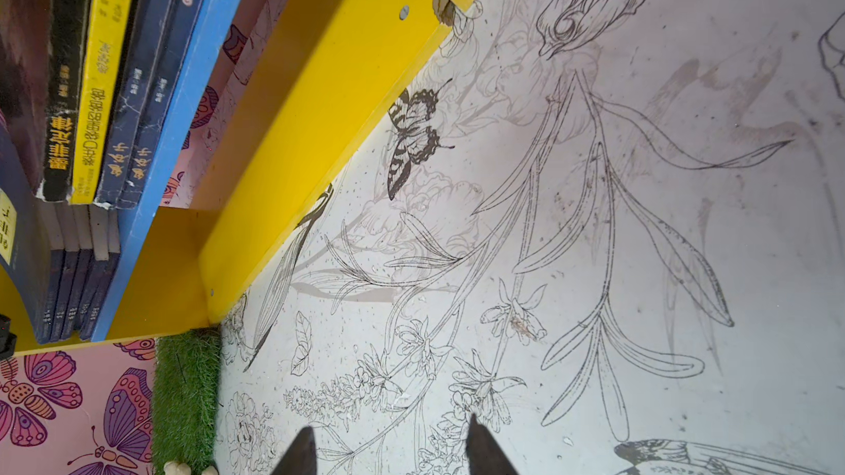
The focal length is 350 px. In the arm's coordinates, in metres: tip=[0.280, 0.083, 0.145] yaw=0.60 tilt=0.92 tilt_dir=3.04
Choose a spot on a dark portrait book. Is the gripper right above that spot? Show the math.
Dark portrait book: pixel (36, 62)
Going straight down, the gripper lands at: (562, 358)
Error right in the picture ≈ -0.178 m
Error up in the picture ≈ 0.146 m
Picture right, in the arm's axes = (cos(yaw), sin(yaw)) = (cos(0.60), sin(0.60)) = (0.825, 0.565)
Picture up, in the arm's axes = (-sin(yaw), cos(yaw)) = (-0.565, 0.825)
Move = error right * picture right + error up * picture up = -0.178 * (0.825, 0.565) + 0.146 * (-0.565, 0.825) = (-0.229, 0.020) m
Target = tip + move = (0.280, 0.083) + (-0.229, 0.020) = (0.051, 0.103) m
Distance to move = sqrt((-0.229)^2 + 0.020^2) = 0.230 m
Lined up (within 0.02 m)? 0.230 >= 0.02, so no
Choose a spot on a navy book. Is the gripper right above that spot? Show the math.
Navy book: pixel (23, 240)
Going straight down, the gripper lands at: (562, 358)
Error right in the picture ≈ -0.413 m
Error up in the picture ≈ 0.076 m
Picture right, in the arm's axes = (cos(yaw), sin(yaw)) = (cos(0.60), sin(0.60)) = (0.825, 0.565)
Picture up, in the arm's axes = (-sin(yaw), cos(yaw)) = (-0.565, 0.825)
Move = error right * picture right + error up * picture up = -0.413 * (0.825, 0.565) + 0.076 * (-0.565, 0.825) = (-0.384, -0.171) m
Target = tip + move = (0.280, 0.083) + (-0.384, -0.171) = (-0.104, -0.088) m
Distance to move = sqrt((-0.384)^2 + (-0.171)^2) = 0.420 m
Lined up (within 0.02 m)? 0.420 >= 0.02, so no
